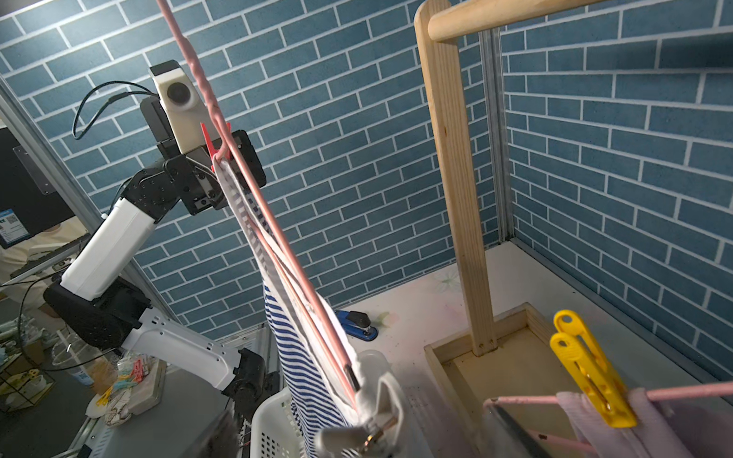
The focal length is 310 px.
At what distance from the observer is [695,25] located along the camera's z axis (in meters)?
0.418

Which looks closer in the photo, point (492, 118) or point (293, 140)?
point (293, 140)

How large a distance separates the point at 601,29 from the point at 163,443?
1.130 metres

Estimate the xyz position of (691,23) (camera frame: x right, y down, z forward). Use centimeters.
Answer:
(40.1, -23.7, 42.2)

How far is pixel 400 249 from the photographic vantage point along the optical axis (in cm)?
95.3

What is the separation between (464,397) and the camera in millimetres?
583

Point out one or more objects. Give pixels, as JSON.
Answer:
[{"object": "grey clothespin", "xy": [358, 440]}]

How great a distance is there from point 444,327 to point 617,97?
514 mm

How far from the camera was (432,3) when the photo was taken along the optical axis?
39.2 cm

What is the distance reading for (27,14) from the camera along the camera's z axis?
56.8cm

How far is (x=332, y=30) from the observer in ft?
2.305

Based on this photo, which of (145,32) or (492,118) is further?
(492,118)

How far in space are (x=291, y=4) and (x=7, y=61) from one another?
55.9cm

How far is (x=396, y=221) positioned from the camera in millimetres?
914

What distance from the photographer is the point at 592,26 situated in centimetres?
54.1

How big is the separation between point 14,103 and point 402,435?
3.058 feet

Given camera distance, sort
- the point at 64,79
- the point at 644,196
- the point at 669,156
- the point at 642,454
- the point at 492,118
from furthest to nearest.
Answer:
the point at 492,118, the point at 64,79, the point at 644,196, the point at 669,156, the point at 642,454

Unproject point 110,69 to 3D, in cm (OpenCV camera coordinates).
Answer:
(-52.6, -30.4, 62.7)
